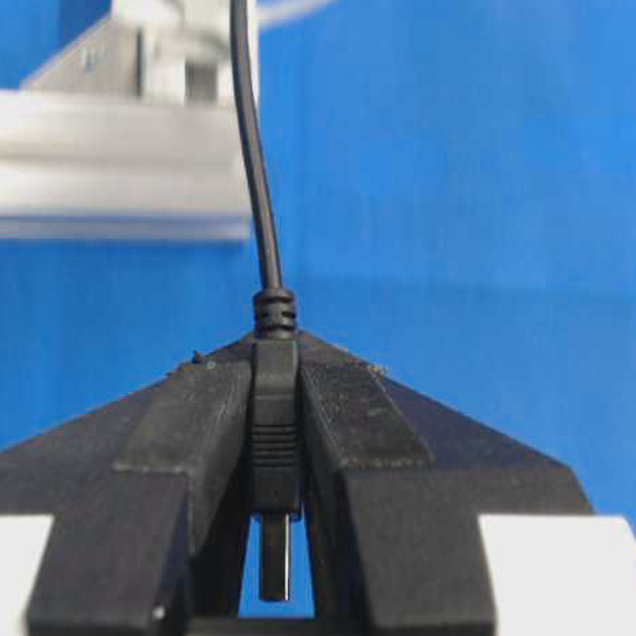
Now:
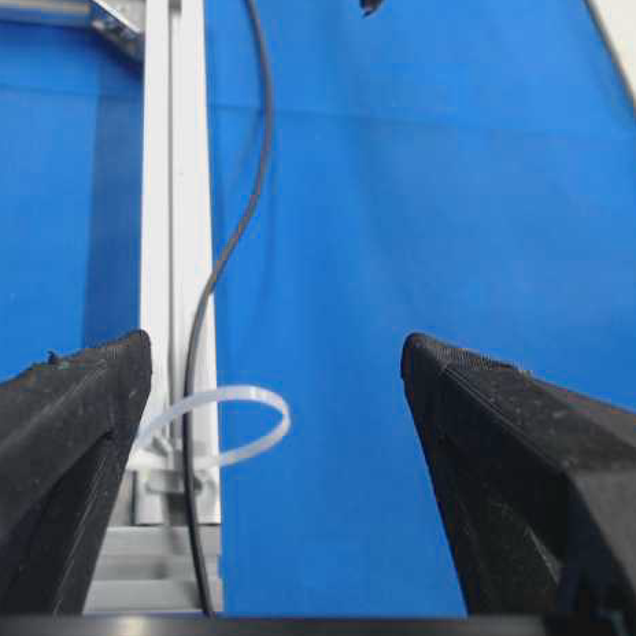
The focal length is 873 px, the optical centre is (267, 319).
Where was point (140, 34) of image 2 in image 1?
out of view
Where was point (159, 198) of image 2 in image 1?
out of view
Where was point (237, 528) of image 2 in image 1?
[279, 113]
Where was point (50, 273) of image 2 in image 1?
out of view
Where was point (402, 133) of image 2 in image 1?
out of view
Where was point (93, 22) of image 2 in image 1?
out of view
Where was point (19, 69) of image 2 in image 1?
out of view
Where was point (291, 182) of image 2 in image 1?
out of view
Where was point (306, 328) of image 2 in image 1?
out of view
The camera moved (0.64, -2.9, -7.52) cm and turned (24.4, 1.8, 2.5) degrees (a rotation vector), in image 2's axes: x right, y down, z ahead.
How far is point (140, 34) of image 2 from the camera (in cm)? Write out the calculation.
Same point in image 1: out of view, so can't triangulate
Estimated depth ≈ 45.6 cm
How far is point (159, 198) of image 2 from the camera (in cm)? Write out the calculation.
Same point in image 1: out of view, so can't triangulate
Estimated depth ≈ 38.8 cm
